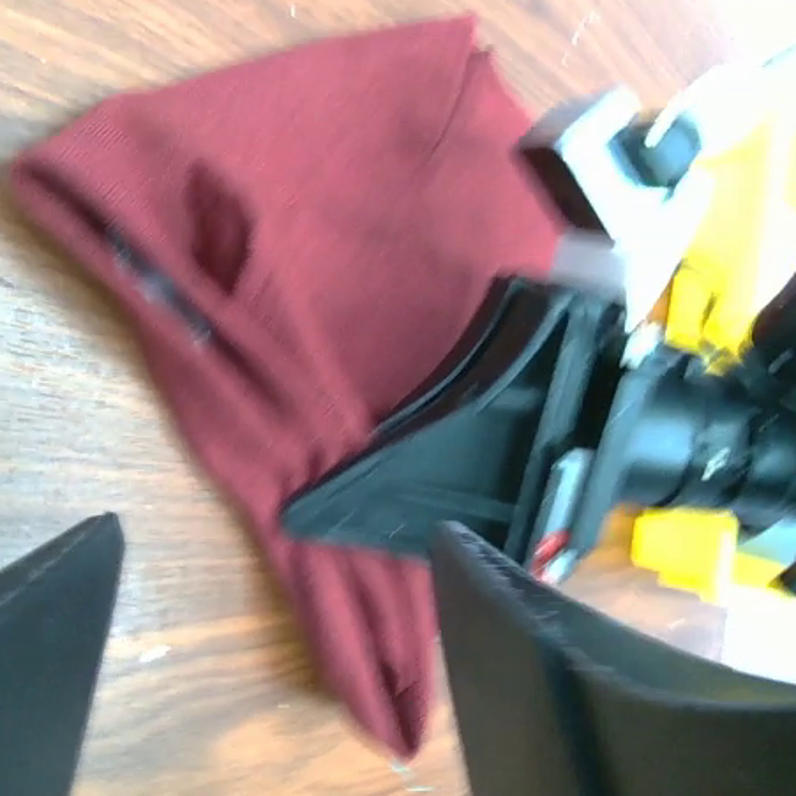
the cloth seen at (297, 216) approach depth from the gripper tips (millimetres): 148
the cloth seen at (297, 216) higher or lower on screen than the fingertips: higher
